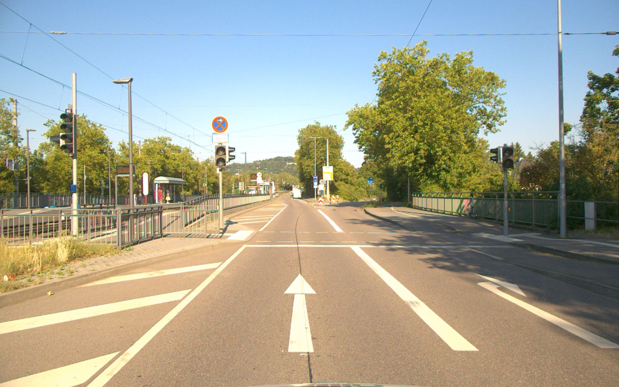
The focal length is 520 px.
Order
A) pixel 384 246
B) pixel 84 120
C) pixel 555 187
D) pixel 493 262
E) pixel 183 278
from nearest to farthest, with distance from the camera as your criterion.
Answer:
pixel 183 278
pixel 493 262
pixel 384 246
pixel 555 187
pixel 84 120

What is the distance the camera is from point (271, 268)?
35.4ft

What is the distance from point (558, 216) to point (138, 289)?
15114mm

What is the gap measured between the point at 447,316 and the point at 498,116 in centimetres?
4158

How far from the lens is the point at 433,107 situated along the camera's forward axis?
138ft

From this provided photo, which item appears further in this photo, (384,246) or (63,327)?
(384,246)

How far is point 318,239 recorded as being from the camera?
1741cm

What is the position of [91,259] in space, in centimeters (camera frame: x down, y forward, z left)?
(136, 1072, 460)

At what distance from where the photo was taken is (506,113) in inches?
1769

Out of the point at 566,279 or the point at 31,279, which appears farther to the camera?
the point at 566,279

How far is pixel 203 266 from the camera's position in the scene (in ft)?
36.0

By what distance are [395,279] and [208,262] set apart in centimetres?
444

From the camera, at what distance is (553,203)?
1877 cm

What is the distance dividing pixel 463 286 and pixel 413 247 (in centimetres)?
640

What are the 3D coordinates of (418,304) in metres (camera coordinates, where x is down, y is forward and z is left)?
(1.52, 7.24, -1.44)

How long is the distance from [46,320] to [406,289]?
17.0ft

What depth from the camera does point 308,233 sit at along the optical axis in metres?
20.0

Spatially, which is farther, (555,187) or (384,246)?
(555,187)

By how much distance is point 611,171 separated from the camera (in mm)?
18609

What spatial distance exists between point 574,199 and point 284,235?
10.3 metres

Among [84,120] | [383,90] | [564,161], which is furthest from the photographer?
[84,120]

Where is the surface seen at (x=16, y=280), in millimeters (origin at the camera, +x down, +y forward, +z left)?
(1304, 7901, 4521)

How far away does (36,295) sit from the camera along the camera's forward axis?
748cm
